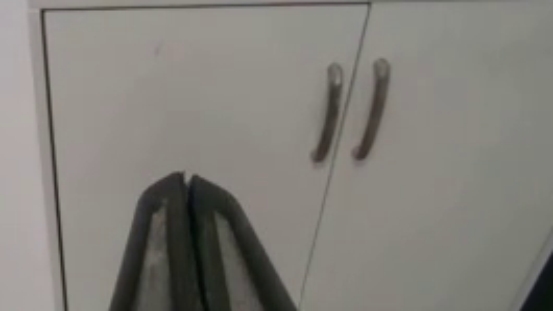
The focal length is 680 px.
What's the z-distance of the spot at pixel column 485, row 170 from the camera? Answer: about 674 mm
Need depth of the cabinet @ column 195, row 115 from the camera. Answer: about 552 mm
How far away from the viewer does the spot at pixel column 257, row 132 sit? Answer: about 581 mm
